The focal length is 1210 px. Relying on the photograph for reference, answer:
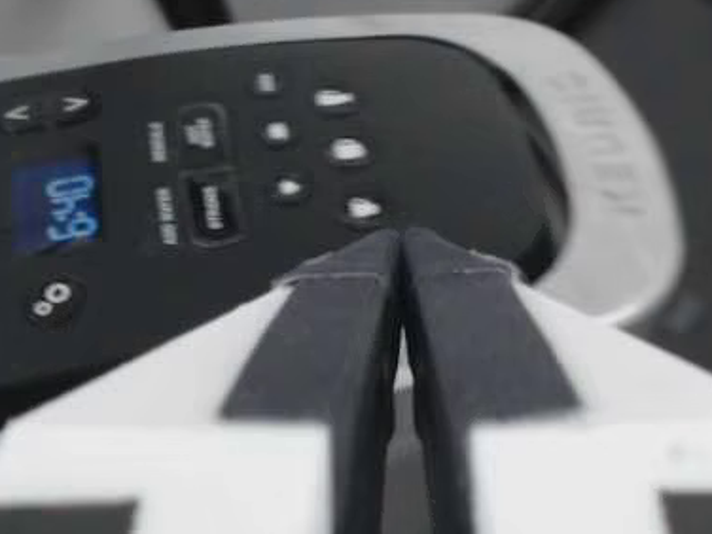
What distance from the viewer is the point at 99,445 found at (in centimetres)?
6.6

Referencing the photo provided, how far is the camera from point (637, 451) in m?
0.07

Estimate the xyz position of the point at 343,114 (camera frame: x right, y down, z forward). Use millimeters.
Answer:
(-3, -31, 247)

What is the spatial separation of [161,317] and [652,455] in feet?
0.53

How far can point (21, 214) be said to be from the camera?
0.23 metres

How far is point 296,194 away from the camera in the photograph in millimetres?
232

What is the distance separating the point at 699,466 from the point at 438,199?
17.1cm

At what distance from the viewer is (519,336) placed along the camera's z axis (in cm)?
8.6

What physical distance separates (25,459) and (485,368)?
30 mm

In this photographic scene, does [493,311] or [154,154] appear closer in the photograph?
[493,311]

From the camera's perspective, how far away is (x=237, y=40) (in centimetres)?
26.8

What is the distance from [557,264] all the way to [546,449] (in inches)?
6.51

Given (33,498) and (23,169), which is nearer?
(33,498)

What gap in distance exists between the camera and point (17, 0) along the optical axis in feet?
1.04

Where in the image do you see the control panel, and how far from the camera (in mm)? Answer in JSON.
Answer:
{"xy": [148, 192], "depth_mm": 235}

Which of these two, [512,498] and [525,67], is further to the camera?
[525,67]

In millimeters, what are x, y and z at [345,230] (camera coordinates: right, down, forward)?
(-2, -7, 228)

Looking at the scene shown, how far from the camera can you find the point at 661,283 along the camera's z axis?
0.741 feet
